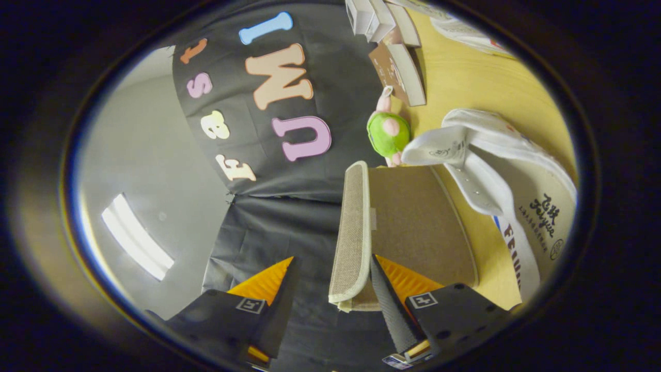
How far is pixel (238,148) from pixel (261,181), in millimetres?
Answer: 369 mm.
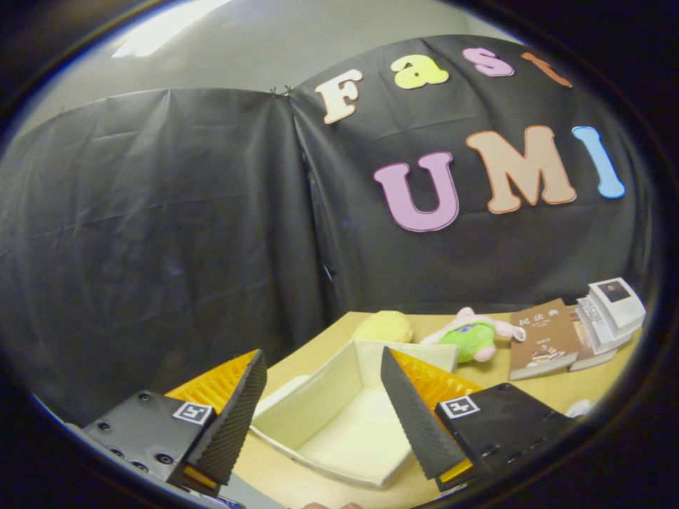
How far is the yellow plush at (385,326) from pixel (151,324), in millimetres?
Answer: 700 mm.
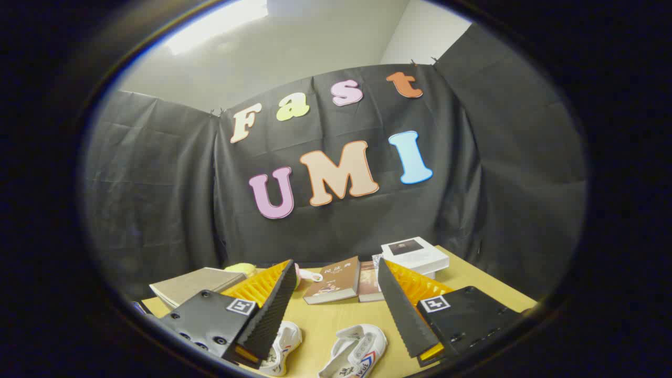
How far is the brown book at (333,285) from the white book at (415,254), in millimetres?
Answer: 272 mm.
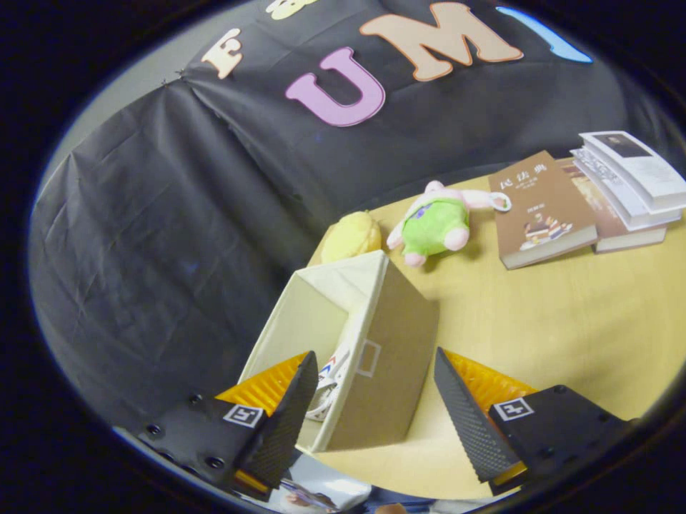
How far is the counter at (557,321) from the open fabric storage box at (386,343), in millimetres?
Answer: 242 mm.
